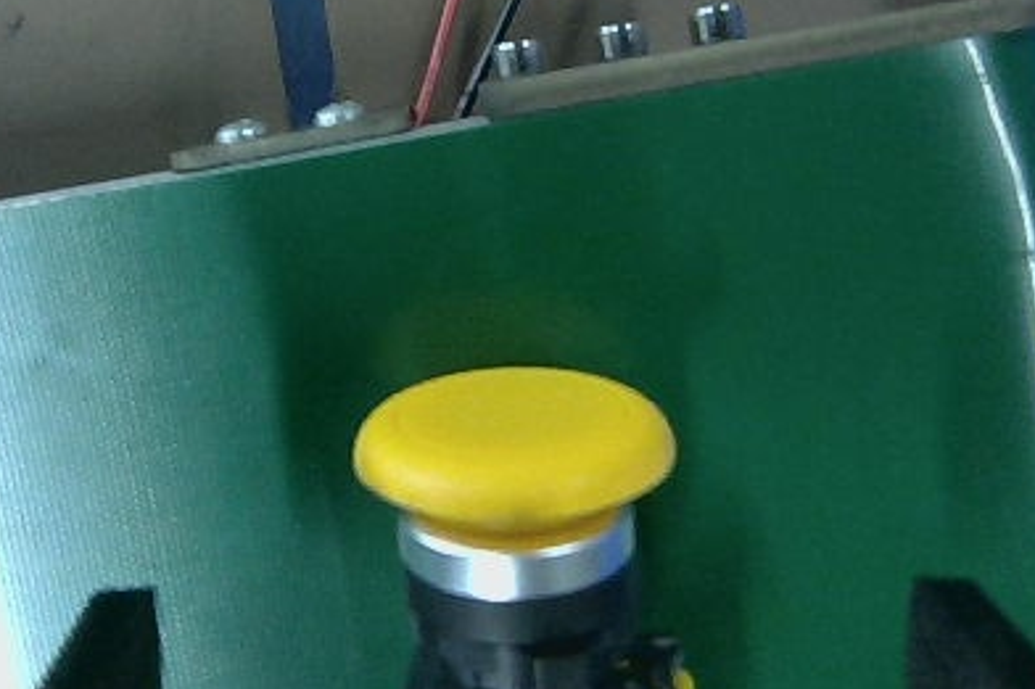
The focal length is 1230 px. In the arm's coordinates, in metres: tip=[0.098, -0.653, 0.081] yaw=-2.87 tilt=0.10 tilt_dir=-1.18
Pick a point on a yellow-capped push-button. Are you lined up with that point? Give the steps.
Yellow-capped push-button: at (502, 458)
Going straight down, the gripper lands at: (525, 611)
Gap right in the image: about -0.003 m
Gap up in the image: about 0.020 m
Image right, in the arm's axes = (cos(yaw), sin(yaw)) = (cos(-2.87), sin(-2.87)) = (-0.963, -0.268)
Image up, in the arm's axes = (-sin(yaw), cos(yaw)) = (0.268, -0.963)
Move = gap right * image right + gap up * image up = -0.003 * (-0.963, -0.268) + 0.020 * (0.268, -0.963) = (0.008, -0.018) m
Goal = tip + move = (0.098, -0.653) + (0.008, -0.018) = (0.106, -0.671) m
Length of the move = sqrt(0.008^2 + (-0.018)^2) = 0.01970 m
Lined up (within 0.02 m)? 0.01970 < 0.02, so yes
